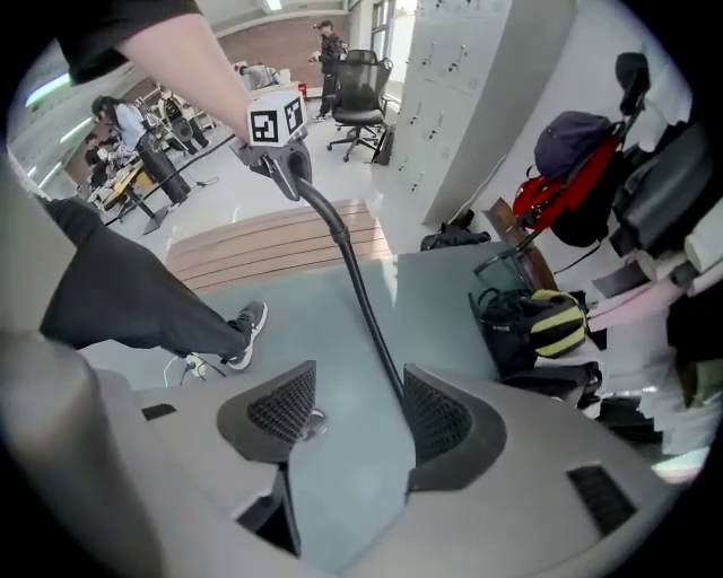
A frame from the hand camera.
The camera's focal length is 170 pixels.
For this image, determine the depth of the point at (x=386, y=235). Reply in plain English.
That's 133.4cm.
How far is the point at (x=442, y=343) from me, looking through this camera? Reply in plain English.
Maybe 69.1cm.
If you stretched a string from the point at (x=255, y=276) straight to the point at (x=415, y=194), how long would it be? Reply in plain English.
136.0cm
